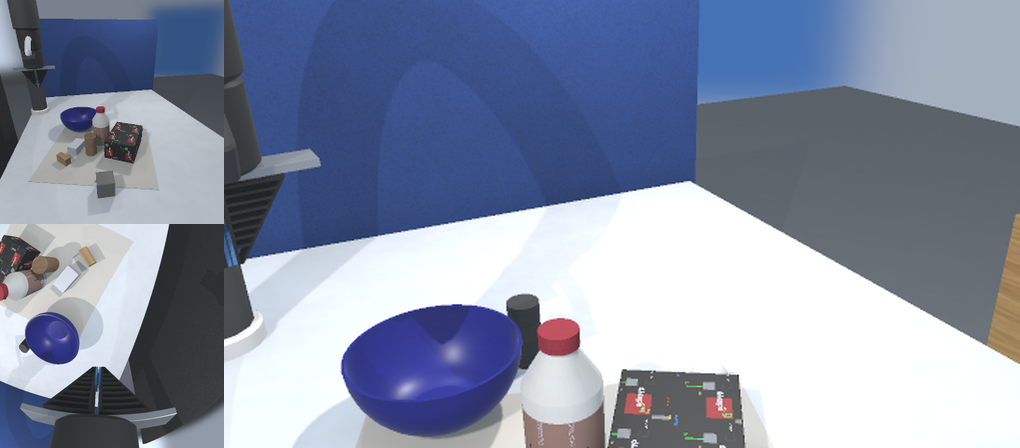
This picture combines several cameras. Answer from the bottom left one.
Input: Which one are the fingertips closer to: the box seen at (10, 259) or the bottle? Tell me briefly.
Output: Closest is the bottle.
Input: how far to strafe and how far to raise or lower to aim at the cylinder seen at (45, 264)
Tell me briefly.
Output: Translate 0.114 m to the left and 0.119 m up.
Input: Which of these is nearer to the robot's fingertips: the block seen at (66, 278) or the bowl? Tell me briefly.
Output: The closer one is the block.
Input: How far off is the cylinder seen at (45, 264) from whoever took this picture? Tell me briefly.
Output: About 0.192 m.
